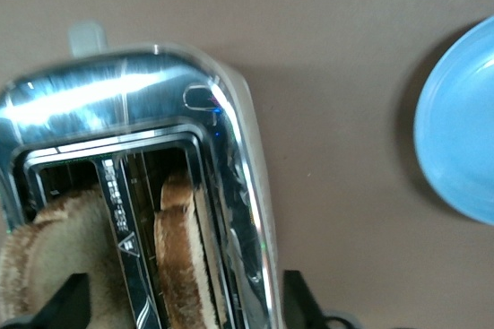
> If the gripper moved sideways into the toaster, which side of the gripper, right or left, would trail behind the contact, as the camera sees it?
Right
> If the toaster slid straight toward the gripper, which way would it move across this image, left or right?
Right
